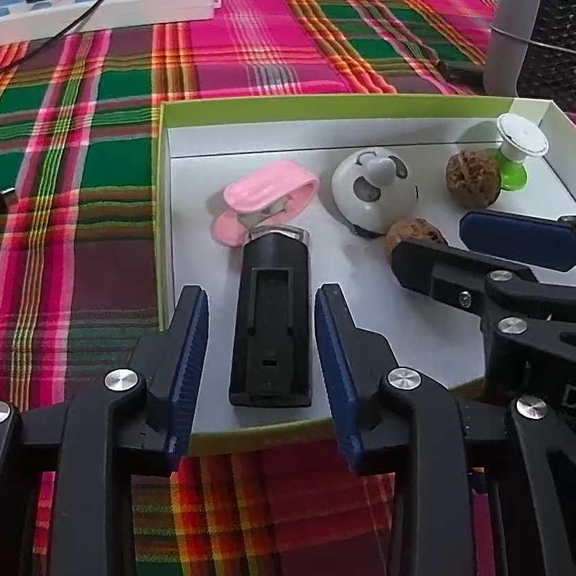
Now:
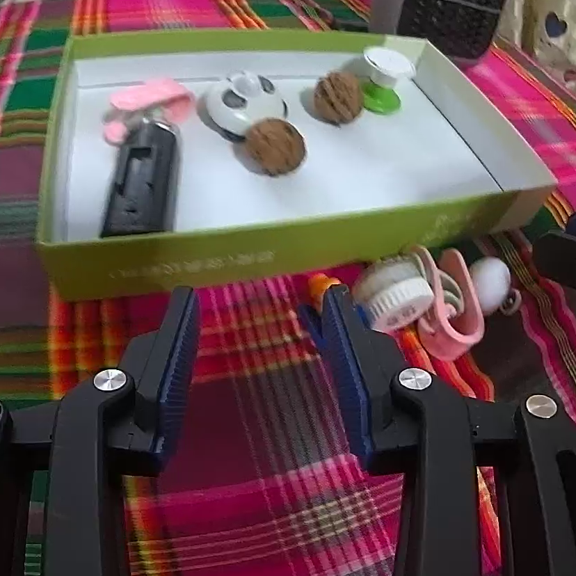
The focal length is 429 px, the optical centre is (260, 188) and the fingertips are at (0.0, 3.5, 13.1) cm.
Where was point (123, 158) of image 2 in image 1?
[250, 283]
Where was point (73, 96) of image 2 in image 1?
[168, 174]
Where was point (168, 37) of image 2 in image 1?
[276, 102]
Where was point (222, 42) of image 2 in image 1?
[339, 109]
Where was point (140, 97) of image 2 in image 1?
[259, 191]
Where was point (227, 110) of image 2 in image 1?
[358, 203]
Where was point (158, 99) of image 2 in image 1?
[282, 193]
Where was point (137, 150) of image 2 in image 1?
[267, 273]
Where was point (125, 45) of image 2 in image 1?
[226, 111]
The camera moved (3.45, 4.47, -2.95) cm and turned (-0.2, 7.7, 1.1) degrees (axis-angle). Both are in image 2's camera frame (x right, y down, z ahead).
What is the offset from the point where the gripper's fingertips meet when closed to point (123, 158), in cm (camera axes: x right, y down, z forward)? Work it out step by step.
In image 1: (250, 283)
Lens distortion: small
With the camera's turn undone = (250, 283) rotated by (0.2, -7.7, -1.1) degrees = (194, 283)
Parallax in y = 283 − 158 = 125 px
Pixels from centre = 283 − 188 = 95 px
Depth = (focal length × move down − pixels from centre × move ahead) ÷ parallax = (429 × 4.47 − 95 × (-2.95)) ÷ 125 = (1917.63 − (-280.25)) ÷ 125 = 2197.88 ÷ 125 = 17.6 cm
Right of the camera ≈ -5.8 cm
Down from the camera ≈ -1.3 cm
Offset = (right, down, depth) − fingertips = (-5.8, -1.3, 17.6) − (0.0, 3.5, 13.1) = (-5.8, -4.8, 4.5) cm
Between the fingers? no
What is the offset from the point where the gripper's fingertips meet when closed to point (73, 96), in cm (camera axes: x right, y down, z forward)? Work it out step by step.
In image 1: (168, 174)
Lens distortion: too large to triangulate
Depth by eye ≈ 21.5 cm
Right of the camera ≈ -10.2 cm
Down from the camera ≈ -5.0 cm
Offset = (right, down, depth) − fingertips = (-10.2, -5.0, 21.5) − (0.0, 3.5, 13.1) = (-10.2, -8.5, 8.4) cm
Between the fingers? no
